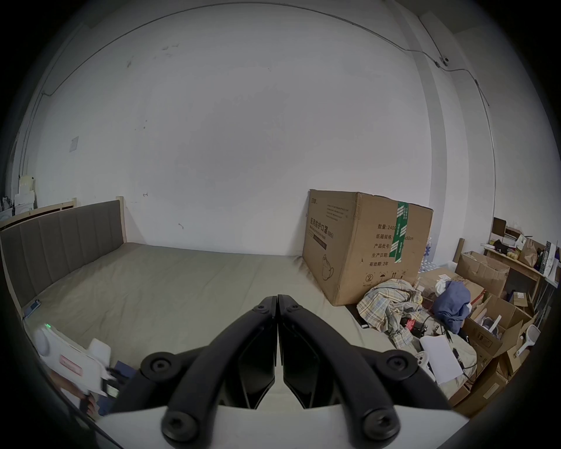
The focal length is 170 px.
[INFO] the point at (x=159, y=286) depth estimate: 61.2 cm
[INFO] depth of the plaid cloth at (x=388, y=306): 51.7 cm
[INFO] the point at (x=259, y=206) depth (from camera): 114.2 cm
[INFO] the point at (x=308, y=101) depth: 101.0 cm
